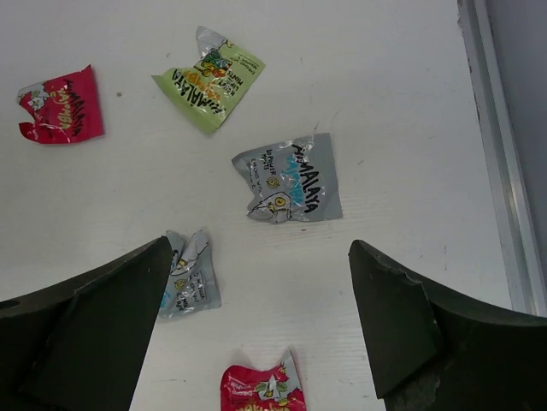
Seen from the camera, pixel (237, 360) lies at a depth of 34 centimetres.
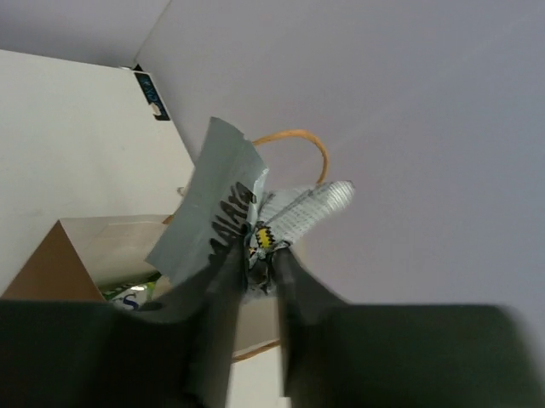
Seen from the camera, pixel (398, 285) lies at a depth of 46 centimetres.
